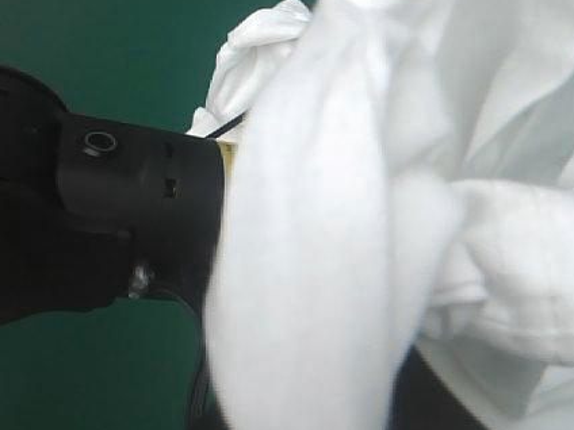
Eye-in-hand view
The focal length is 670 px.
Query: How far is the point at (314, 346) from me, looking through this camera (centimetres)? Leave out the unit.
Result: 8.8
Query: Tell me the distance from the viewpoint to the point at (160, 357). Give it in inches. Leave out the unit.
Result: 18.2
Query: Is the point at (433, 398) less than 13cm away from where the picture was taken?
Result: Yes
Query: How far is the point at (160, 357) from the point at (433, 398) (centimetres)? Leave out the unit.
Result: 39.7
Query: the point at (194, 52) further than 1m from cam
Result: No
